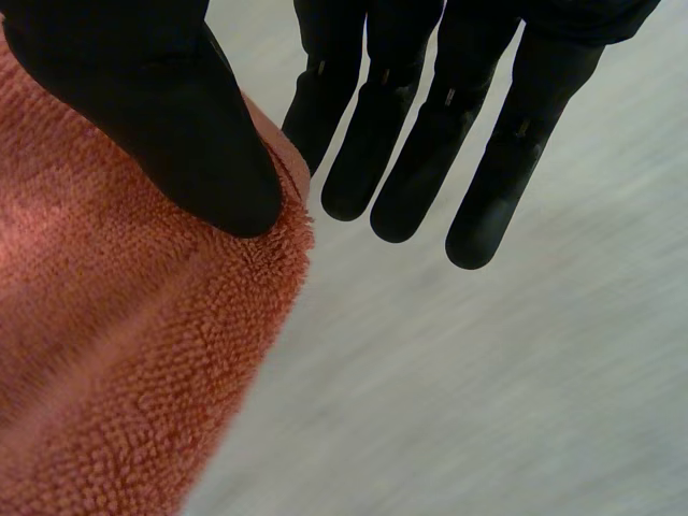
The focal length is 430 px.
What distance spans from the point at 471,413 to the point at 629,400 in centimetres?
14.9

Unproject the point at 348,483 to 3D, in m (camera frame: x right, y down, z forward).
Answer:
(0.009, 0.240, 0.441)

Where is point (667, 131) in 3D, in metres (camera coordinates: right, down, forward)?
(0.350, -0.132, 0.450)

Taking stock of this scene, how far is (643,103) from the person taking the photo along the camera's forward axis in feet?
1.509

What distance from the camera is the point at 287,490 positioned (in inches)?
17.75

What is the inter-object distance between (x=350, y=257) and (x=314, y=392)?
0.156 meters

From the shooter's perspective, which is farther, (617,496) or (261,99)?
(261,99)

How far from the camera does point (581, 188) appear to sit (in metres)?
0.456

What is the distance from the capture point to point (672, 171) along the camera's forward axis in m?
0.441

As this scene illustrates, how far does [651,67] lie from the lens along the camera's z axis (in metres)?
0.465

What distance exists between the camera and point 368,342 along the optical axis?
46.5 cm

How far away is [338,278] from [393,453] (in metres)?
0.193

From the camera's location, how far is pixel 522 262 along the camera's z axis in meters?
0.452

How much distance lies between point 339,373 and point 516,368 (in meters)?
0.185

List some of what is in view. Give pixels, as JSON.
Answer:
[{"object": "towel", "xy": [118, 366]}]

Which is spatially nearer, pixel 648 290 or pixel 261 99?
pixel 648 290

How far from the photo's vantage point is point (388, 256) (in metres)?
0.478
